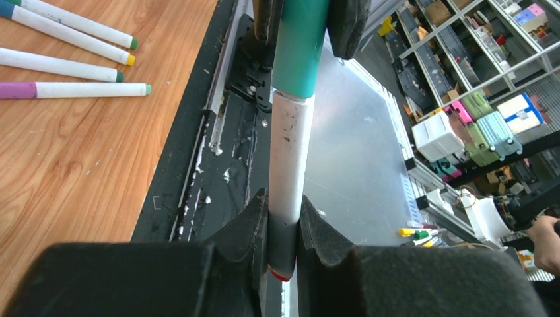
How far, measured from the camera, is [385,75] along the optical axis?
14.355 ft

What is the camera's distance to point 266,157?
36.5 cm

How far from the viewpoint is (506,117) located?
362.4 centimetres

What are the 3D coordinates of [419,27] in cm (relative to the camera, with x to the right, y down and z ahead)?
(221.3, -221.6, 467.0)

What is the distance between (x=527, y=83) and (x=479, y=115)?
66.9cm

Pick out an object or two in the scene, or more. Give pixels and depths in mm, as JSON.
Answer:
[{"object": "white-barrelled pen", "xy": [290, 158], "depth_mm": 93}, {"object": "teal cap", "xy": [300, 46], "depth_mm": 72}, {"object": "pink cap", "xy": [18, 90], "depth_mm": 206}]

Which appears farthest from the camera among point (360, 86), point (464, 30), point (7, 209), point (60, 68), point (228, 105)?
point (464, 30)

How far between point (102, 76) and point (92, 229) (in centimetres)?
14.0

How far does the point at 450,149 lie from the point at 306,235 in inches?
161.31

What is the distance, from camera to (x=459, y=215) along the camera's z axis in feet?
2.551

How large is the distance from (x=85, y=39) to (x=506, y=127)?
4.441m

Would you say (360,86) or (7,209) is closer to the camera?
(7,209)

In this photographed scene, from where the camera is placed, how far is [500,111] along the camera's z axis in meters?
3.686

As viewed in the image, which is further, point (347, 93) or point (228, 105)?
point (347, 93)

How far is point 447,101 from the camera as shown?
4.179 meters

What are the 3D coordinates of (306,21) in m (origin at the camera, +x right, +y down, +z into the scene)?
(0.005, -0.034, 0.068)

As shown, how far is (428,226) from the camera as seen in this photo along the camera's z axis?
61.6 centimetres

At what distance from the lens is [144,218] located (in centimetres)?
24.7
